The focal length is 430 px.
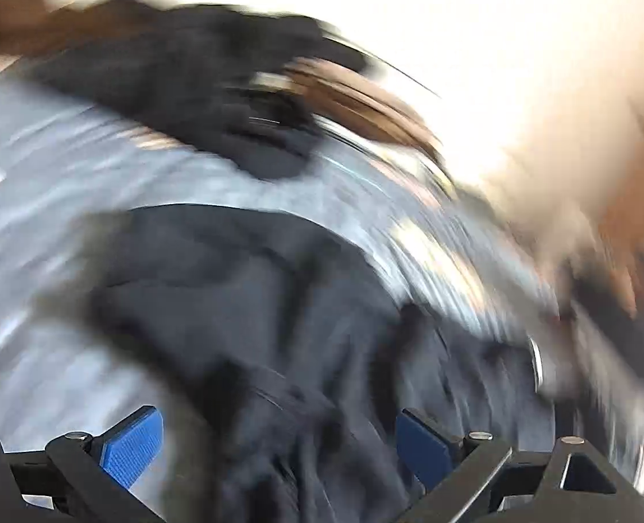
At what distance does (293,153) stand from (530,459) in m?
0.613

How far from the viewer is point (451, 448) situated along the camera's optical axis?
0.332ft

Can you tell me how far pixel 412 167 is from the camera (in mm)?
1375

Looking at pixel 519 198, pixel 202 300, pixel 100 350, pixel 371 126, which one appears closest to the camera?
pixel 100 350

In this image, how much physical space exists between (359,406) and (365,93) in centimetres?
115.5

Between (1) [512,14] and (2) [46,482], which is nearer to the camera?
(2) [46,482]

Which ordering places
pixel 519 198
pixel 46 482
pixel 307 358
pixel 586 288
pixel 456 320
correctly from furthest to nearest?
1. pixel 519 198
2. pixel 586 288
3. pixel 456 320
4. pixel 307 358
5. pixel 46 482

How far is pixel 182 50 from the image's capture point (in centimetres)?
53.1

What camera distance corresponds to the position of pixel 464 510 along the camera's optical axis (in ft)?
0.213

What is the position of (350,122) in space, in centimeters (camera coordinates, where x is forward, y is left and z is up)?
(126.1, -9.1, 42.3)

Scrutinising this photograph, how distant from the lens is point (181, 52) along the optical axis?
52.8cm

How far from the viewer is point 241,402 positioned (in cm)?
21.7

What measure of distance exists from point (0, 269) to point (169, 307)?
117 millimetres

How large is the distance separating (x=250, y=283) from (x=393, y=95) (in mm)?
1198

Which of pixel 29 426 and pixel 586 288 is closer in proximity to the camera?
pixel 29 426

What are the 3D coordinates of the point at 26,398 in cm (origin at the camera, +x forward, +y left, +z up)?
(16.4, 14.1, -6.3)

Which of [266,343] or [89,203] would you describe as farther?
[89,203]

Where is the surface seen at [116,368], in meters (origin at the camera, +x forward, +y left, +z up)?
(0.212, 0.112, -0.057)

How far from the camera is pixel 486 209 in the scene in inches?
70.24

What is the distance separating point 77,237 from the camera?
0.923 feet

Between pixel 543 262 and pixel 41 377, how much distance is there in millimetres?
1878

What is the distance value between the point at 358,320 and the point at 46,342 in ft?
0.833

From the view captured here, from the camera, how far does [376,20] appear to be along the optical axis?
151.0cm
